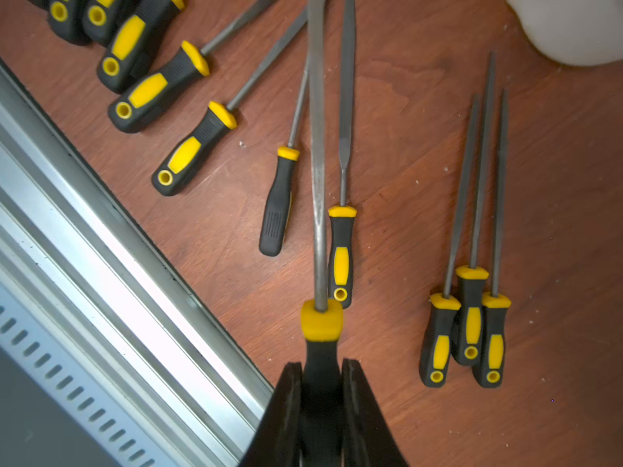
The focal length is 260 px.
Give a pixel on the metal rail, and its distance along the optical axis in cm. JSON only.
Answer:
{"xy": [95, 225], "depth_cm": 18.1}

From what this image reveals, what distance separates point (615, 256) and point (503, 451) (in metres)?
0.159

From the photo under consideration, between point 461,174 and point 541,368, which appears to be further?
point 541,368

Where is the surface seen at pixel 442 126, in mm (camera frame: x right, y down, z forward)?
(78, -59, 149)

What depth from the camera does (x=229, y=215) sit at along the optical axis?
17.2 centimetres

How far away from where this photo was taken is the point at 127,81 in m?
0.148

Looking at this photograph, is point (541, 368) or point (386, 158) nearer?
point (386, 158)

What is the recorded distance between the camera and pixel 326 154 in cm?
15.9

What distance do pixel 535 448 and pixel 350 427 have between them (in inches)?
9.41

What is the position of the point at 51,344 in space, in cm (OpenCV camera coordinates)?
(-18.8, 7.5, 20.1)

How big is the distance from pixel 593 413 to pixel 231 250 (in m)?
0.289

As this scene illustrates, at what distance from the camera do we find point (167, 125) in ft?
0.530

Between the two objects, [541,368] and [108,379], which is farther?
[108,379]

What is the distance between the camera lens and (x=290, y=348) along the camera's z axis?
0.191 m

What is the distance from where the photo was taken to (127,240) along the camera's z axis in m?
0.182

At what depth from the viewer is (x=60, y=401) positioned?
213mm

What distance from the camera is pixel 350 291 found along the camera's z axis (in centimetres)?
16.3

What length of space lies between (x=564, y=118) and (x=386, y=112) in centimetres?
10.3
